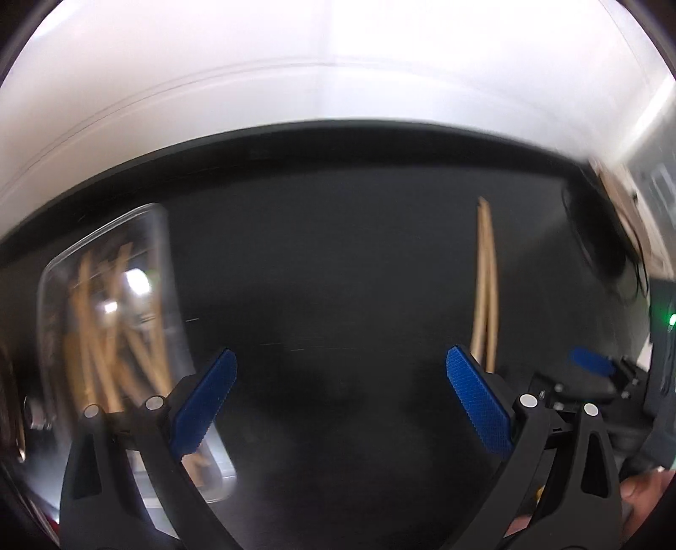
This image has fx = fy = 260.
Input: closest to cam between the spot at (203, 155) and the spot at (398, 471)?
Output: It looks like the spot at (398, 471) is nearer.
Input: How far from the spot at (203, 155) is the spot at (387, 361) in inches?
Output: Around 13.2 inches.
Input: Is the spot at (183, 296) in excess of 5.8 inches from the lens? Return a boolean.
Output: True
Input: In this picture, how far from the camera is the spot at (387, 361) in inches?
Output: Looks like 10.1 inches.
